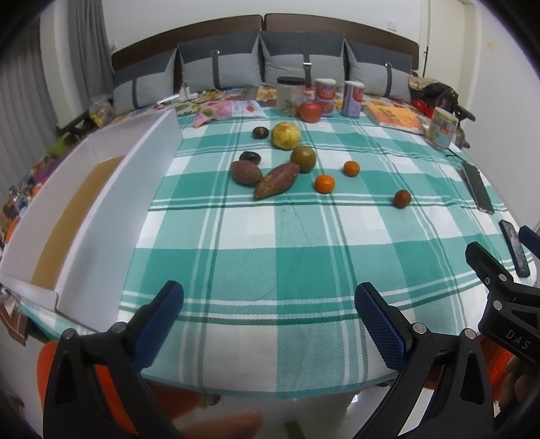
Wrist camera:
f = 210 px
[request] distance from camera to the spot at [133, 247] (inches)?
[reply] 10.5 inches.
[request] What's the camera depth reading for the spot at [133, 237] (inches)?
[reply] 10.5 inches.
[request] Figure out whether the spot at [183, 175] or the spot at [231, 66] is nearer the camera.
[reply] The spot at [183, 175].
